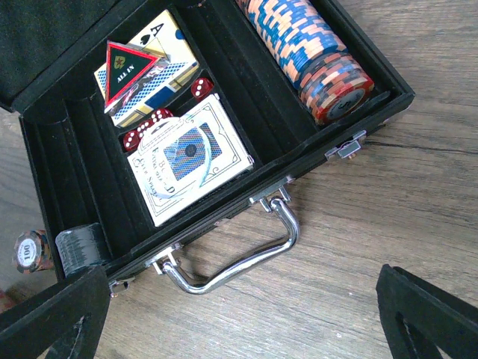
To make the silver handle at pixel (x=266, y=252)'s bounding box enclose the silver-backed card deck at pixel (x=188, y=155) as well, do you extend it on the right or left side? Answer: Left
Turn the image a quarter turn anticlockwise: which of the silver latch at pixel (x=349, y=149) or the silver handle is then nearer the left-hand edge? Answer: The silver latch
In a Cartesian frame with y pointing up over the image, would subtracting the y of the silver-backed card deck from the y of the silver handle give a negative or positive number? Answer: Negative
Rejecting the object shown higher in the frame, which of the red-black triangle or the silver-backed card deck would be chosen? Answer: The silver-backed card deck
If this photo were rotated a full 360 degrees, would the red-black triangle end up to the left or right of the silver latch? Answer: Left
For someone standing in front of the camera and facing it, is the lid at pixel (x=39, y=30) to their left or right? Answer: Right
